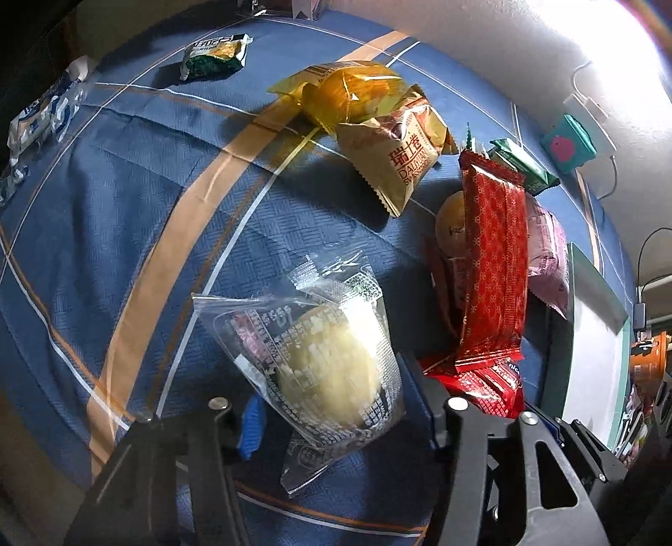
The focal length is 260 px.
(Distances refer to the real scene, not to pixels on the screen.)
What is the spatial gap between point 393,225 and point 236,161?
0.363ft

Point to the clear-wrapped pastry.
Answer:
(332, 370)

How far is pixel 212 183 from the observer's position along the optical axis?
138 mm

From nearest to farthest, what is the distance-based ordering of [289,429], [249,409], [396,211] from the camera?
[249,409]
[289,429]
[396,211]

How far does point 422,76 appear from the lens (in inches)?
8.82

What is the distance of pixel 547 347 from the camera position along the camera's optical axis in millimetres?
173

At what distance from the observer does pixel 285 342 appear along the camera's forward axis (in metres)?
0.093

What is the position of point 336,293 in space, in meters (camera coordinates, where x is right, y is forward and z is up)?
(0.001, 0.105, -0.002)

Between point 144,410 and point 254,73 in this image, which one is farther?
point 254,73

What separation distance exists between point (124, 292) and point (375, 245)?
15.3cm

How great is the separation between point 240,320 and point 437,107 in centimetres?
27.6

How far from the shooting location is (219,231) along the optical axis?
0.437 feet

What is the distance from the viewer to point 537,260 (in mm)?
163

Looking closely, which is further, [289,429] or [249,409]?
[289,429]

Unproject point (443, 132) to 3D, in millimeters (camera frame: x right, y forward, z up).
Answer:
(81, 155, 117)

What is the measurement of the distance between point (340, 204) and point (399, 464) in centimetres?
16.3

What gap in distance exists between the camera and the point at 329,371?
0.299 ft

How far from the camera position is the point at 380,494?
0.119m
